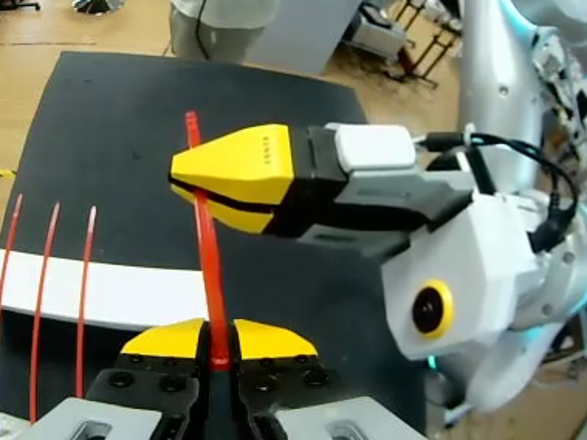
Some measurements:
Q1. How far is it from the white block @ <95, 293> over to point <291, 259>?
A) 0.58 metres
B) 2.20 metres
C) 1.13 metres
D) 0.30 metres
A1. D

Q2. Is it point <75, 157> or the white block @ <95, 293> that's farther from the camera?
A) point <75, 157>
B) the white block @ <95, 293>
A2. A

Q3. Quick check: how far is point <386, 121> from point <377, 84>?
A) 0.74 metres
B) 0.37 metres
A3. B

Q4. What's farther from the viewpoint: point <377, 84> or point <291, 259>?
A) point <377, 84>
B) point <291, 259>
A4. A

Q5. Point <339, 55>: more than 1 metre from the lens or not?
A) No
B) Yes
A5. B

